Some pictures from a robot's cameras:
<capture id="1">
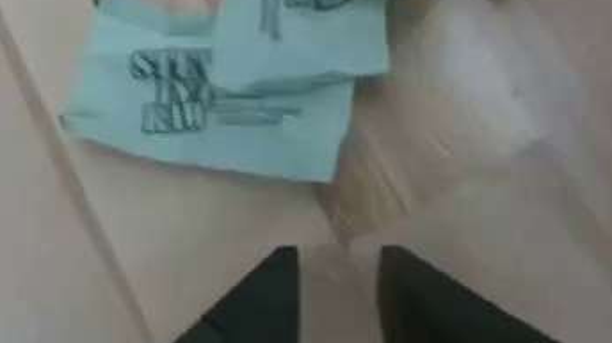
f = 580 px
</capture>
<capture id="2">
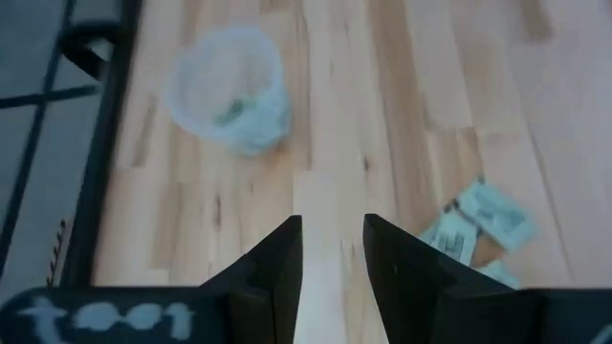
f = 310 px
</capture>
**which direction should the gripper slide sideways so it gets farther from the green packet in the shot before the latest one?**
Right.

